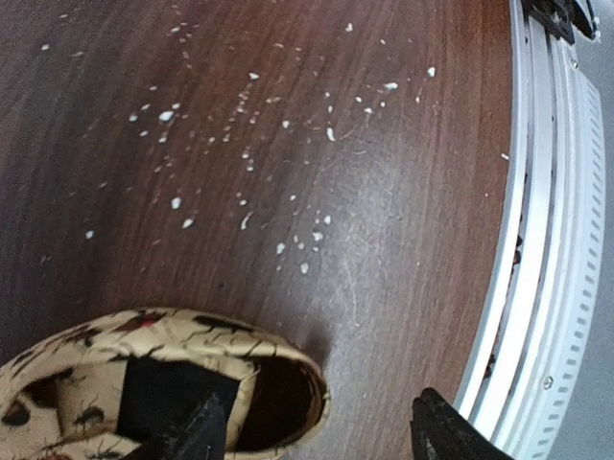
The arm's lateral step to align the jaws with the metal rail at x=547, y=240 is 15.5 centimeters to the right.
The fingertips would draw even with the metal rail at x=547, y=240 after a forward move of 10.2 centimeters.
